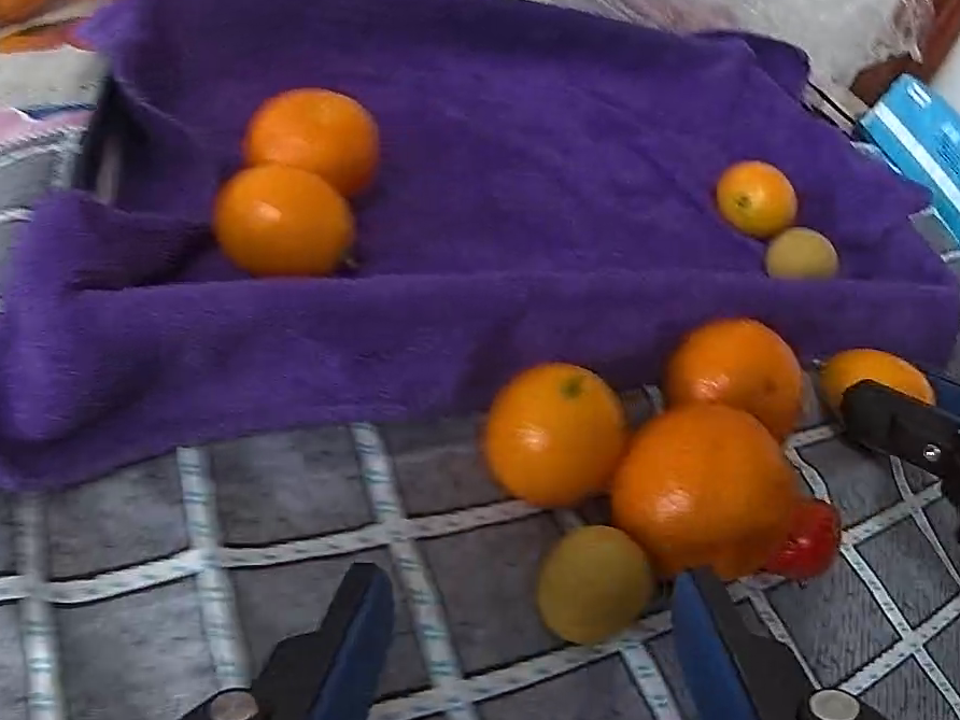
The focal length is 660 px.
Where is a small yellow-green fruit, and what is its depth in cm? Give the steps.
Pixel: (597, 584)
Endpoints: (548, 630), (636, 542)
Size in pixels = √((636 − 548)² + (630 − 542)²) = 124 px
Physical size ≈ 2.6 cm
Depth = focal length × physical size / size in pixels = 660 × 2.6 / 124 = 13.8 cm
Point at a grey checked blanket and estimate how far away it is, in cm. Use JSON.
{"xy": [437, 717], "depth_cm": 11.9}
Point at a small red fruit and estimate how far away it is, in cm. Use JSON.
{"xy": [808, 537], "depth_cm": 15.8}
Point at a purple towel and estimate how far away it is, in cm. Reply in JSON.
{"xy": [500, 169], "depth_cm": 23.4}
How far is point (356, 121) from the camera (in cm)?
17.7
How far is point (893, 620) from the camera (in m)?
0.169
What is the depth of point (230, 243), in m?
0.153
